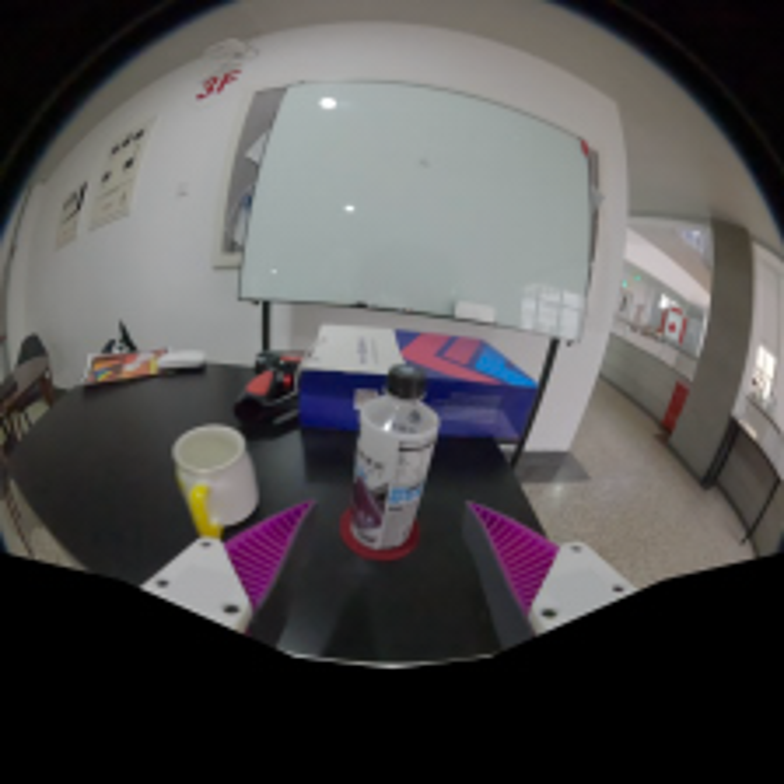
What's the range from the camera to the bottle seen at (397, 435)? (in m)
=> Close to 0.231 m.
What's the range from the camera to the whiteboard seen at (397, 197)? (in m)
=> Close to 0.818 m.
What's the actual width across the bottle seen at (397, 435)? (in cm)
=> Close to 5.8 cm.
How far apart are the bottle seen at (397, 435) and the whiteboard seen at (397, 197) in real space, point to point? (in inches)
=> ~34.1 in
